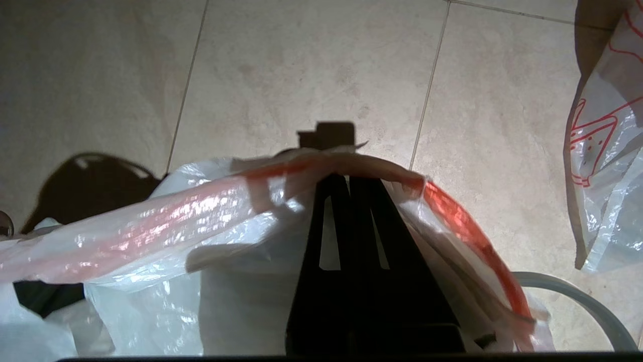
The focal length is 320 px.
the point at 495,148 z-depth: 0.39 meters
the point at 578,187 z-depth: 0.37 meters
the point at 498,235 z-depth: 0.39 meters
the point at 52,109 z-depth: 0.45 meters
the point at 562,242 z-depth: 0.38 meters
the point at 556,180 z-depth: 0.38 meters
